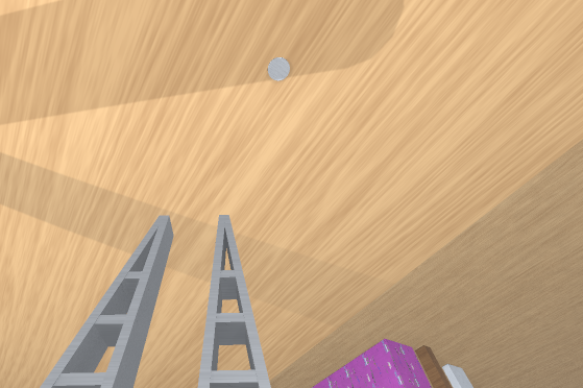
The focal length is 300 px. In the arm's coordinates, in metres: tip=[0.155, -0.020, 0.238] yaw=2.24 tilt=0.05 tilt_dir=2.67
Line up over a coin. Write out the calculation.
Coin: at (278, 69)
Where the gripper would land: (218, 60)
Offset right in the picture ~ 0.070 m
Offset up in the picture ~ -0.010 m
Picture right, in the arm's axes = (cos(yaw), sin(yaw)) = (cos(2.24), sin(2.24)) = (-0.620, 0.784)
Picture up, in the arm's axes = (-sin(yaw), cos(yaw)) = (-0.784, -0.620)
Move = offset right * picture right + offset up * picture up = 0.070 * (-0.620, 0.784) + (-0.010) * (-0.784, -0.620) = (-0.036, 0.061) m
New position = tip + move = (0.155, -0.020) + (-0.036, 0.061) = (0.119, 0.041) m
Distance to move = sqrt((-0.036)**2 + 0.061**2) = 0.071 m
Lined up before moving (within 0.02 m)? 0.071 >= 0.02, so no
